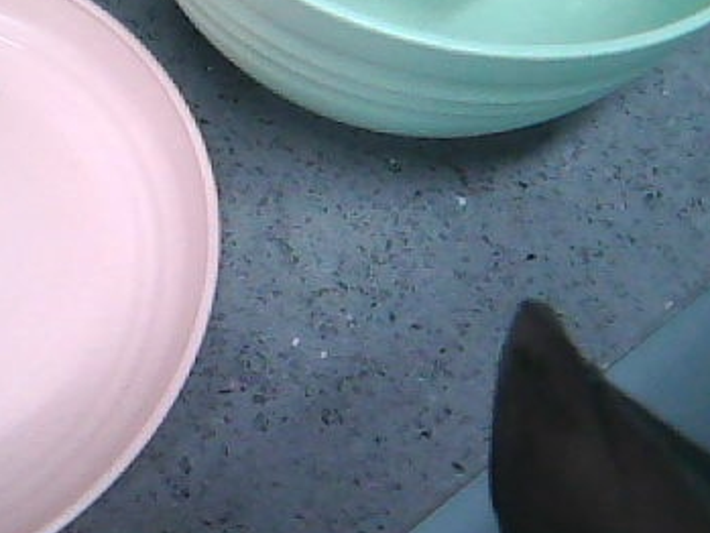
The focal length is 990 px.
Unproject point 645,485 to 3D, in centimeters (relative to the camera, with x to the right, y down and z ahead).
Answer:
(2.4, 1.8, 9.0)

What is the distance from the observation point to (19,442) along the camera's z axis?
25.6 centimetres

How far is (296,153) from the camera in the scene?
319 mm

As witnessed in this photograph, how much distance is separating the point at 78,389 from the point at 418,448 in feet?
0.310

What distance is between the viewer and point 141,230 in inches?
11.33

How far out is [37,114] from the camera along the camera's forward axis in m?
0.299

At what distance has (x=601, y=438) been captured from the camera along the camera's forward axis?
97mm

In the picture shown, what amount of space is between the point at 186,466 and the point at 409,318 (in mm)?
80

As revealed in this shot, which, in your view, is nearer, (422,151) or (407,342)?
(407,342)

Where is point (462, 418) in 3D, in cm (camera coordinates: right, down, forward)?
(3.0, 4.2, 29.2)

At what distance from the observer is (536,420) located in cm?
10.8

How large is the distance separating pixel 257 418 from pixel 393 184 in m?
0.090

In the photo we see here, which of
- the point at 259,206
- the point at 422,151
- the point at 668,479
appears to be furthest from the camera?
the point at 422,151

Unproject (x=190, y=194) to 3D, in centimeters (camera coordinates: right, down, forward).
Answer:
(-4.7, -2.1, 28.2)

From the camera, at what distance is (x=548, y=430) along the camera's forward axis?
105 mm

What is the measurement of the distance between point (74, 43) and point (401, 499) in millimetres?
167

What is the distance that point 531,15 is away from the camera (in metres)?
0.342

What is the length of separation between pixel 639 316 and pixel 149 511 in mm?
160

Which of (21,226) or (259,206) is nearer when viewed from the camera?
(21,226)

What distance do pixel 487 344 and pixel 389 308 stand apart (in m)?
0.030

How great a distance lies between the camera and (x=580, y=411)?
0.329ft

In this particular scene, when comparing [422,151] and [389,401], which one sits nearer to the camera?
[389,401]

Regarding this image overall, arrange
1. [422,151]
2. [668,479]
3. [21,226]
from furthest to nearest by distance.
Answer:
[422,151], [21,226], [668,479]
